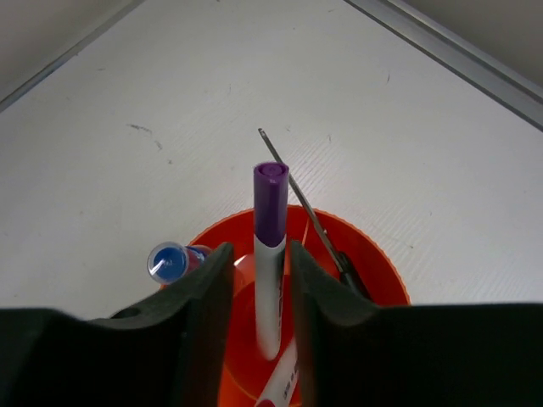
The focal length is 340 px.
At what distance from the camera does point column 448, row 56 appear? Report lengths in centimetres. About 35.8 cm from the camera.
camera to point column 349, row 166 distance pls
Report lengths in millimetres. Depth: 316 mm.
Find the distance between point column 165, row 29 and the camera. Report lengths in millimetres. Maybe 369 mm.
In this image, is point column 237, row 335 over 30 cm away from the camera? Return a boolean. false
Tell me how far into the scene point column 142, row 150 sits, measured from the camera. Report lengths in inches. It's 12.8 in away.
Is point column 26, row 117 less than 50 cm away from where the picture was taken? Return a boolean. true
